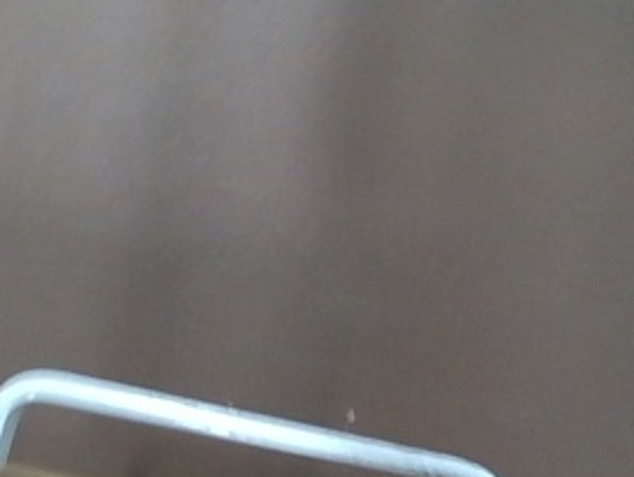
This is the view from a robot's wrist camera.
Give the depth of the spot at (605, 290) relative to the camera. ~0.422 meters
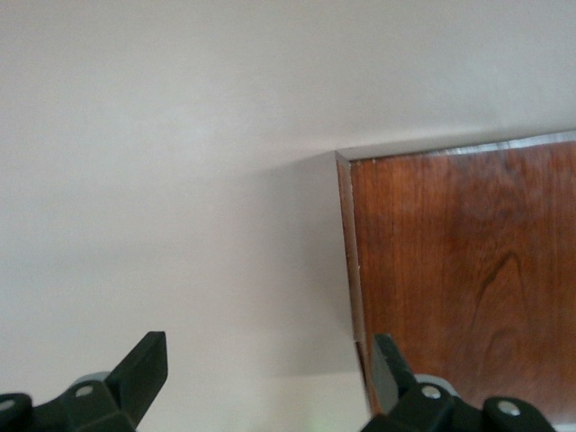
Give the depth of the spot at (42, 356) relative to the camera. ~0.684 meters
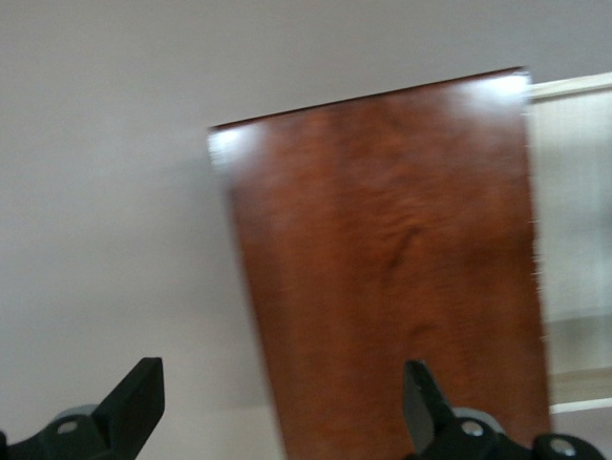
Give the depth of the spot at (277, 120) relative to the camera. ~0.339 meters
